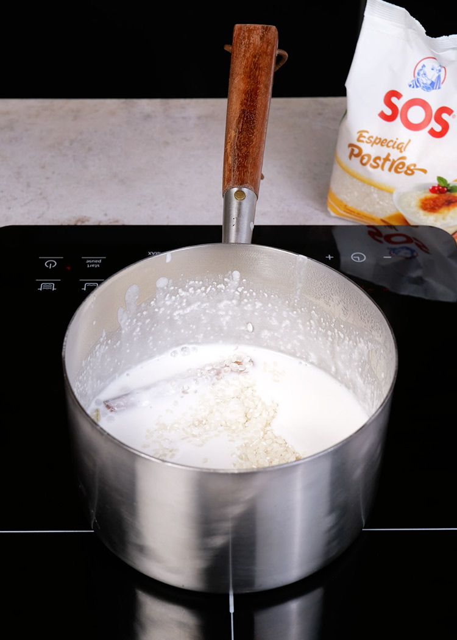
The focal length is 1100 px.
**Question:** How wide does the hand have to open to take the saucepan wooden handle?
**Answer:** about 0.025 metres

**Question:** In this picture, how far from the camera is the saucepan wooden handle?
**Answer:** about 0.667 metres

